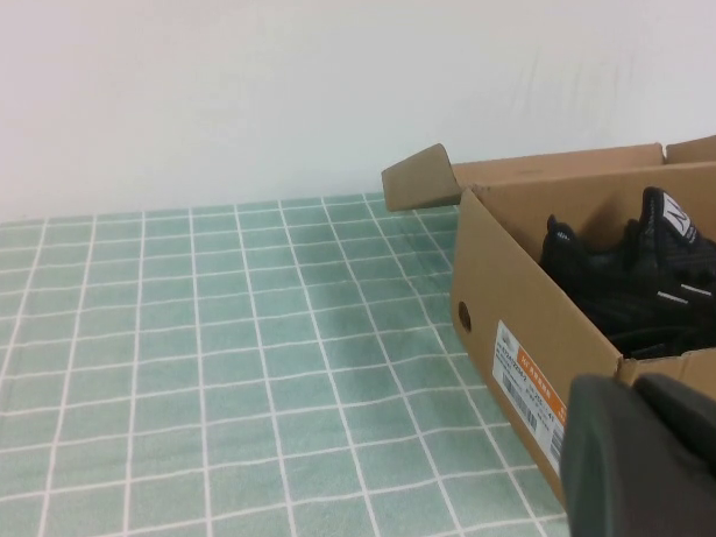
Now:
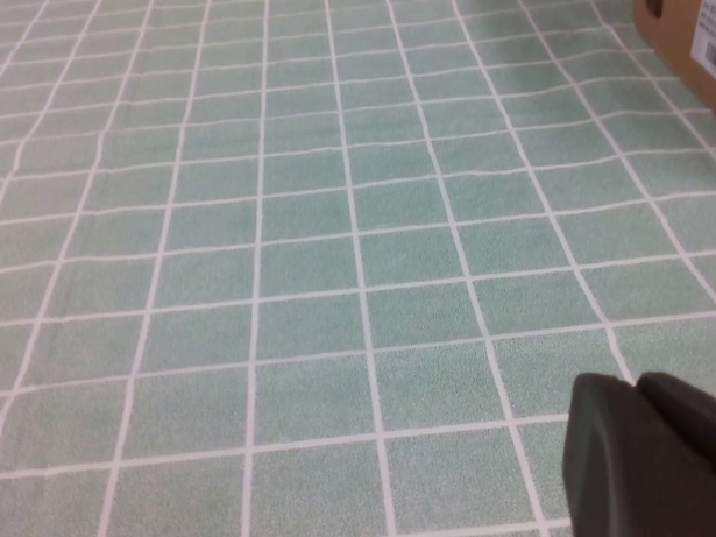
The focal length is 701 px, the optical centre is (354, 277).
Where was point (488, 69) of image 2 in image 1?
[334, 373]
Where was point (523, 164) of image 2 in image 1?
[360, 488]
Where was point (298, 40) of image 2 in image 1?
[168, 334]
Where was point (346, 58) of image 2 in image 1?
[211, 357]
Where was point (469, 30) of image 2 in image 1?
[319, 327]
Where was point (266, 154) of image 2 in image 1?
[132, 478]
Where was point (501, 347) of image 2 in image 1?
out of view
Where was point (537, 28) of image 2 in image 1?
[375, 327]
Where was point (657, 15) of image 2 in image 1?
[468, 329]
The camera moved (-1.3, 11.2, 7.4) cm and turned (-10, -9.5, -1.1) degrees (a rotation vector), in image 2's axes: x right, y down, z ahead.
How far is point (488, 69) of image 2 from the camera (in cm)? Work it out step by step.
In image 1: (334, 373)
Lens distortion: small
Without the rotation = (334, 373) rotated by (10, 9.5, 1.1) degrees = (450, 251)
Shift in y = 251 - 69 = 182 px
Pixels from centre = 251 - 277 = -26 px
Depth = (focal length · move down - pixels from centre · move ahead) / shift = (701 · 11.2 - (-26) · 7.4) / 182 = (7851.2 - (-192.4)) / 182 = 8043.6 / 182 = 44.2 cm
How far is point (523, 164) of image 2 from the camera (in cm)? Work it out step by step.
In image 1: (360, 488)
Lens distortion: small
Without the rotation = (360, 488) rotated by (10, 9.5, 1.1) degrees = (473, 363)
Shift in y = 363 - 164 = 199 px
Pixels from centre = 363 - 277 = 86 px
Depth = (focal length · move down - pixels from centre · move ahead) / shift = (701 · 11.2 - 86 · 7.4) / 199 = (7851.2 - 636.4) / 199 = 7214.8 / 199 = 36.3 cm
